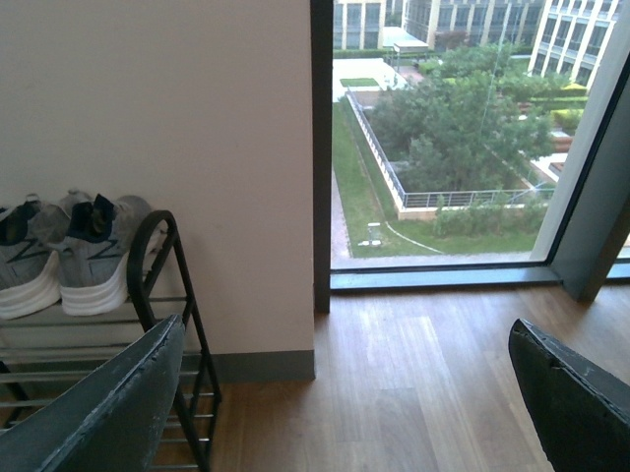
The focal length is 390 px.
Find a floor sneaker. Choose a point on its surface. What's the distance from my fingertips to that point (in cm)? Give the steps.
Where the fingertips would meet: pixel (345, 328), depth ≈ 10.0 cm
Floor sneaker: pixel (93, 250), depth ≈ 50.2 cm
Ahead = object depth - fingertip depth = 50.2 - 10.0 = 40.2 cm
Right of the fingertips ≈ -29.4 cm
Down from the fingertips ≈ -1.0 cm
Straight-line distance = √(ahead² + right² + down²) = √(40.2² + (-29.4)² + (-1.0)²) = 49.8 cm
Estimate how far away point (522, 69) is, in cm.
89.8
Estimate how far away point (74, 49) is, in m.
0.513
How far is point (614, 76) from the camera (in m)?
0.928
